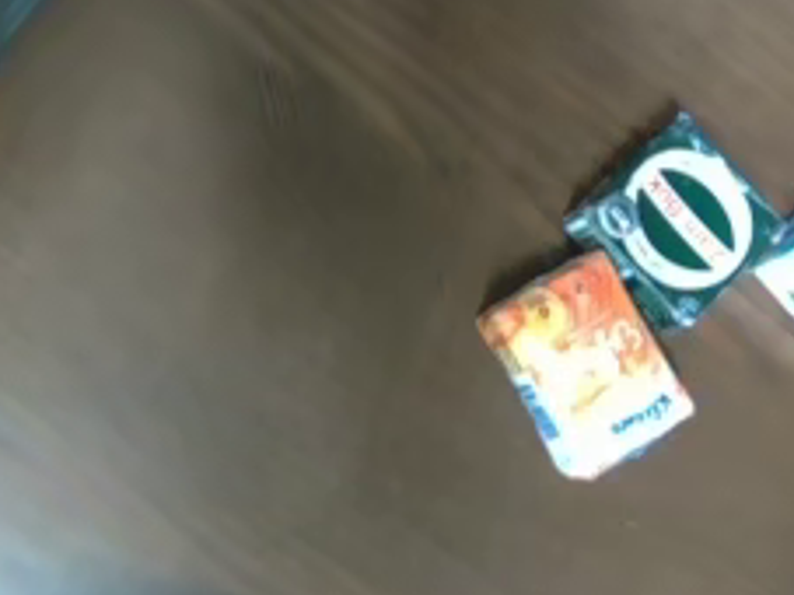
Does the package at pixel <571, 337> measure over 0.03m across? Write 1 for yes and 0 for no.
1
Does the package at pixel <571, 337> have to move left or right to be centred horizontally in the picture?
left
